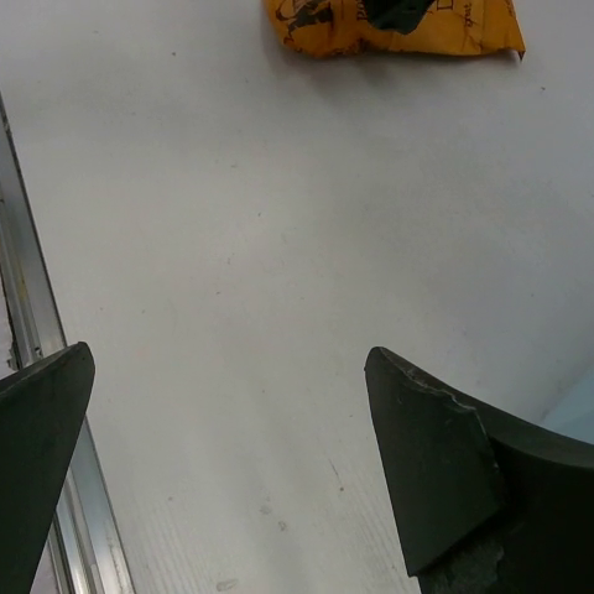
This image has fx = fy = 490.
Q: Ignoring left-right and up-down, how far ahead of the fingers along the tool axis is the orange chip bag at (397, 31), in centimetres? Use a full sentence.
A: Ignoring sideways offset, the orange chip bag at (397, 31) is ahead of the fingertips along the tool axis by 40 cm.
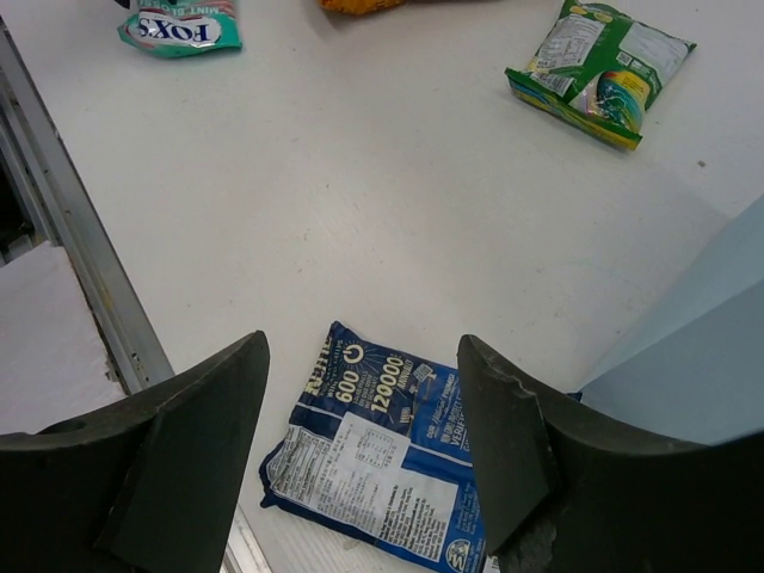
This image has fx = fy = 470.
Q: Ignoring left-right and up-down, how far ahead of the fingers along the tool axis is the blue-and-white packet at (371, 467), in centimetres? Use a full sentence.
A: Ignoring sideways offset, the blue-and-white packet at (371, 467) is ahead of the fingertips along the tool axis by 3 cm.
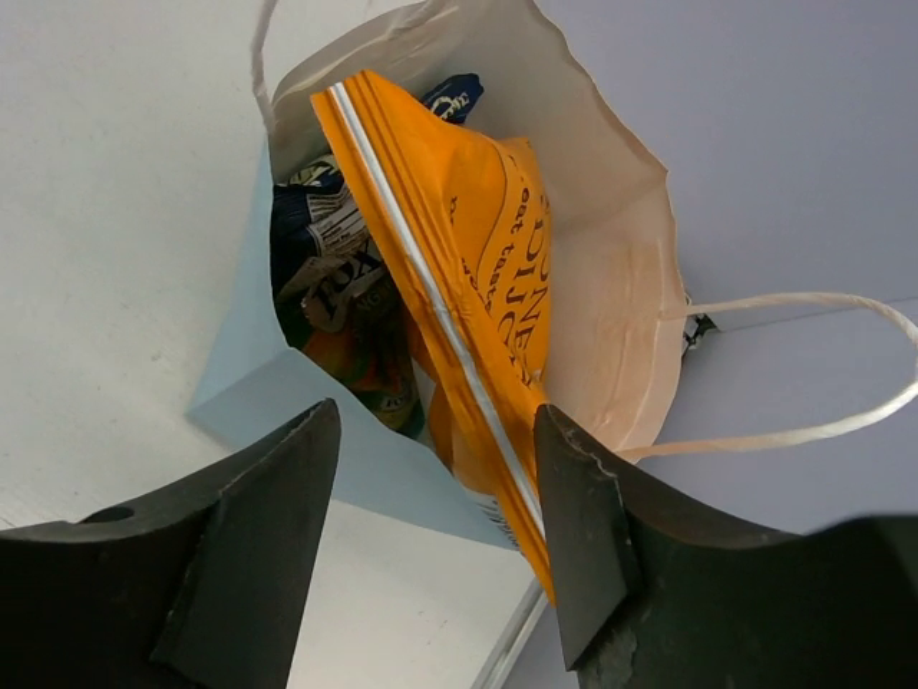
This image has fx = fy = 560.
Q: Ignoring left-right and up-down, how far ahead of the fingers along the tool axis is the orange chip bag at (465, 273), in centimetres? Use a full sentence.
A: Ignoring sideways offset, the orange chip bag at (465, 273) is ahead of the fingertips along the tool axis by 2 cm.
